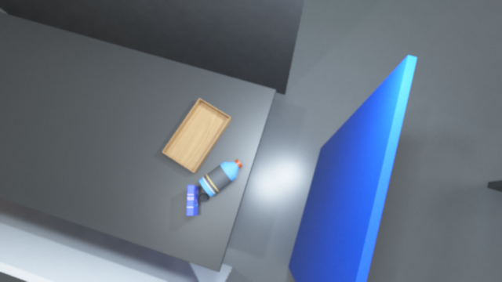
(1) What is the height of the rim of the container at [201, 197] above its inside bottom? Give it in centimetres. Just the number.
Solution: 2.0
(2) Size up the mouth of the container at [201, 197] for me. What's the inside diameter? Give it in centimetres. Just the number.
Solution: 2.9
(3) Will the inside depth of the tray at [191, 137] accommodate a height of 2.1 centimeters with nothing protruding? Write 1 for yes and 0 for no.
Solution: 1
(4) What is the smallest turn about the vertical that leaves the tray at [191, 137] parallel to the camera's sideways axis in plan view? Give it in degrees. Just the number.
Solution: 58
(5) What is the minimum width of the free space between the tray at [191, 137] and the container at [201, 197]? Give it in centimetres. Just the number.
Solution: 7.2
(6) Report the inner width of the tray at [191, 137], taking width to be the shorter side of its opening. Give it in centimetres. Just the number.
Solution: 12.8
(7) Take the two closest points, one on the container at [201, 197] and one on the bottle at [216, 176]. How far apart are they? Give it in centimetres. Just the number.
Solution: 0.9
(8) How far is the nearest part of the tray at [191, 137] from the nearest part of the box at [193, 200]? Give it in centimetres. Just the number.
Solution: 4.6
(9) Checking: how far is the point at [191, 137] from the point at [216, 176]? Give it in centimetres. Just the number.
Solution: 19.1
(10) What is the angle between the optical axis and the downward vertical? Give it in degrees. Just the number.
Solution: 12
